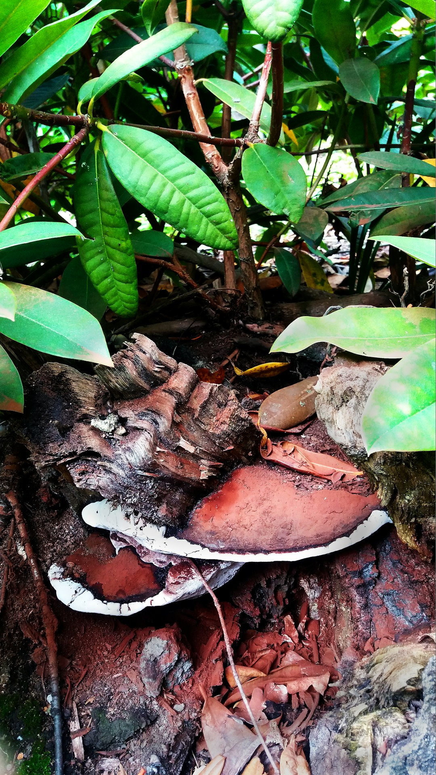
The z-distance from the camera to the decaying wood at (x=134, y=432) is 44.1 cm.
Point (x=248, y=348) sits 65.8 cm from the camera.
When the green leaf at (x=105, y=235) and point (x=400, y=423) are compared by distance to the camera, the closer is point (x=400, y=423).
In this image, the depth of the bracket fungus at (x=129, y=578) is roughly 51.1 cm.
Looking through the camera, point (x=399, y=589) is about 48.0 cm away.
